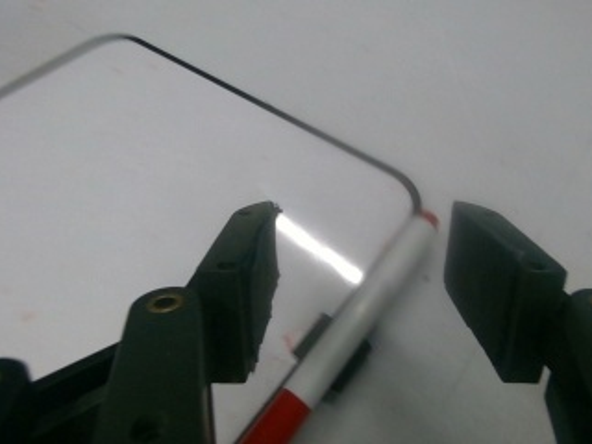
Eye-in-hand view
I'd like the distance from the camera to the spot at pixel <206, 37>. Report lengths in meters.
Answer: 0.231
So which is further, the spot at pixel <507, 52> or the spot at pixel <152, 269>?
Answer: spot at pixel <507, 52>
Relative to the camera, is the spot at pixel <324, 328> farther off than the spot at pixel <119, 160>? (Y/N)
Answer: N
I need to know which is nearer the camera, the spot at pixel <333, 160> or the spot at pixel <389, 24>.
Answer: spot at pixel <333, 160>
